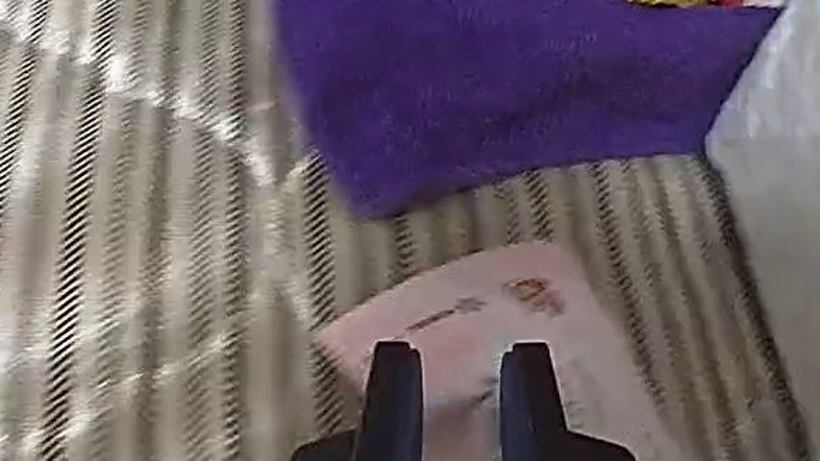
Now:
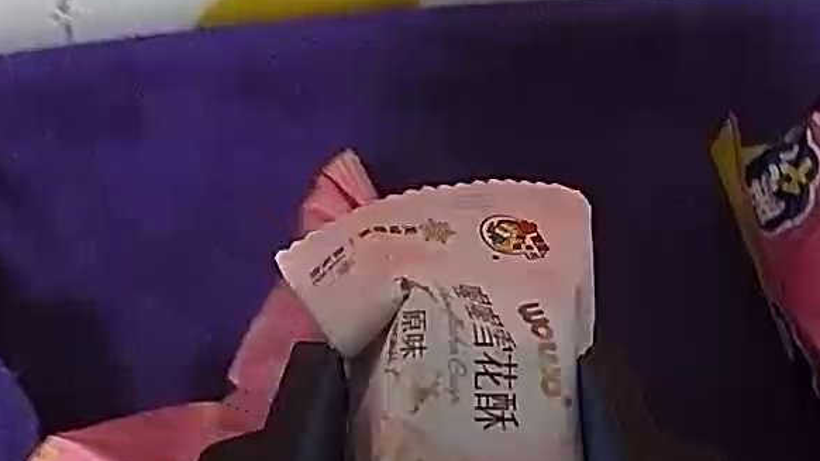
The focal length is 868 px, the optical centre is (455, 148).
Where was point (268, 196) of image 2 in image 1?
out of view
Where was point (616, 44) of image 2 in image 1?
out of view
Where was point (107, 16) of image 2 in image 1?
out of view
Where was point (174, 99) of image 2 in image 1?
out of view
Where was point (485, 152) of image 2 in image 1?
out of view
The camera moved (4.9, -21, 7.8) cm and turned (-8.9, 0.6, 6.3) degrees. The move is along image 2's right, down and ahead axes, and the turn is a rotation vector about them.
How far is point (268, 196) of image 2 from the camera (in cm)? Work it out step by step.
Match in image 1: out of view, so can't triangulate
Depth ≈ 20.2 cm
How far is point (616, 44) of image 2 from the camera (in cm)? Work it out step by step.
Match in image 1: out of view, so can't triangulate
Depth ≈ 22.5 cm
